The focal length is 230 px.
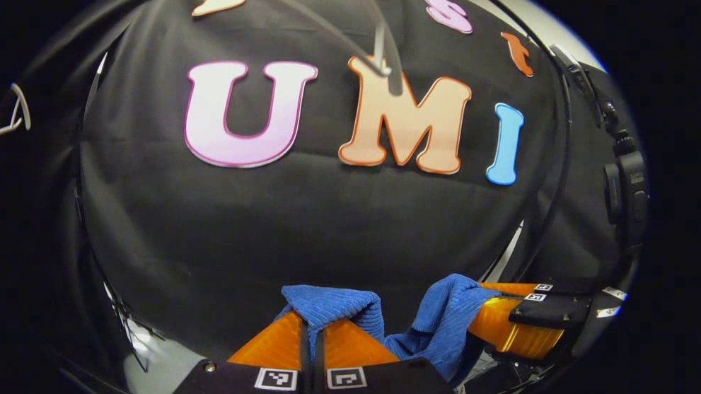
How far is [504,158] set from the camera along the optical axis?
0.564m

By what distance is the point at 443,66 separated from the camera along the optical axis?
47.1 centimetres

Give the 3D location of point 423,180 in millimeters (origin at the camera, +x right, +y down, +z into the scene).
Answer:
(185, -47, 551)

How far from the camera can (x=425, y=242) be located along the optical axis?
574 millimetres

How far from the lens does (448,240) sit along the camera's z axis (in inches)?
22.59

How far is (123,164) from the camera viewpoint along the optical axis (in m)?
0.339

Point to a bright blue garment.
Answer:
(333,305)

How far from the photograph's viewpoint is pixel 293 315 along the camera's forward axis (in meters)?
0.113

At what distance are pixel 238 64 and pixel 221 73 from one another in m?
0.048

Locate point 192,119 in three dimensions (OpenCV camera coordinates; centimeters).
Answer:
(-34.4, -20.7, 38.9)

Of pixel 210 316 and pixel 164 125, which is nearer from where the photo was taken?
pixel 164 125

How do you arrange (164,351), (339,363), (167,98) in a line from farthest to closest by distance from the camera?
(164,351) > (167,98) > (339,363)

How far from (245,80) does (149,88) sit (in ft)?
0.845

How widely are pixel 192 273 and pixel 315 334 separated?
0.561 metres

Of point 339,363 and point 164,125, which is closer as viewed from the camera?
point 339,363

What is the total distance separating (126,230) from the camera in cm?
36.8

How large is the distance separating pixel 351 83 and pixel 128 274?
863 mm

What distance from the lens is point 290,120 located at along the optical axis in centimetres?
45.8
